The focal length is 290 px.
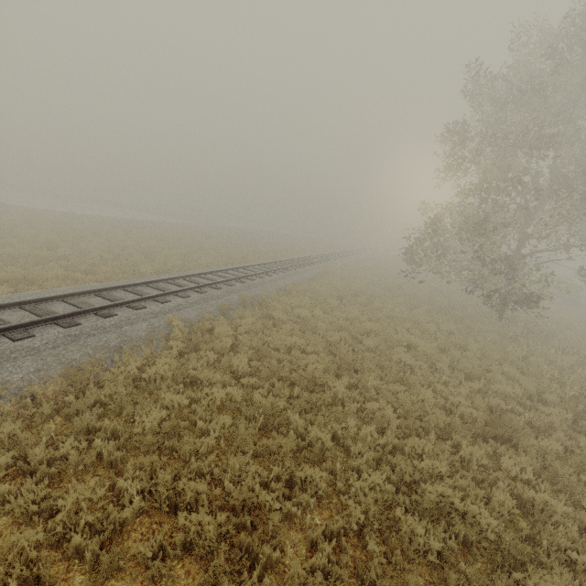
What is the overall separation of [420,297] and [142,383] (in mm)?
19587

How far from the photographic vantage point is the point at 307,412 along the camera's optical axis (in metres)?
6.96

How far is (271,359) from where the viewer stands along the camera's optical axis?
892cm

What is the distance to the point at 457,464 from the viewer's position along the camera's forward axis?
5.70m

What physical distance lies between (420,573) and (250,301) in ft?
35.2

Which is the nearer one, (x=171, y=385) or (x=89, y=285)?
(x=171, y=385)

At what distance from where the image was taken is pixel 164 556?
12.6ft

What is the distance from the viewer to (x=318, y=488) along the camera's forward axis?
4.97m

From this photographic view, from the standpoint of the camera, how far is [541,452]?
22.4 ft

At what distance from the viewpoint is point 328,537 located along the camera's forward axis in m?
4.34

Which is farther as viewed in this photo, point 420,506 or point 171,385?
point 171,385

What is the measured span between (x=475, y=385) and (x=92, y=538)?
9694mm

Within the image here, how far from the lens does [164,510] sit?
438cm

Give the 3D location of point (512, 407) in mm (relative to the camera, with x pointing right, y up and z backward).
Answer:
(6525, -3419, -8719)

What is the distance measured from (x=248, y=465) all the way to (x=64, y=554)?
246 centimetres

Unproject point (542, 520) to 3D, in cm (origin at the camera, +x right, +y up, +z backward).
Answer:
(441, -403, -518)

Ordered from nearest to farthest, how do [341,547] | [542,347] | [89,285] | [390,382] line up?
[341,547] < [390,382] < [89,285] < [542,347]

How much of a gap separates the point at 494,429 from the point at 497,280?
11551 millimetres

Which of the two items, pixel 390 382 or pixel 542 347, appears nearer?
pixel 390 382

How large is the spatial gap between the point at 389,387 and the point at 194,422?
5.39 m

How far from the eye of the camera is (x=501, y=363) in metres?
12.2

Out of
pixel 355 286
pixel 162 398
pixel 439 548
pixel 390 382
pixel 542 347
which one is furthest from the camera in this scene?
pixel 355 286
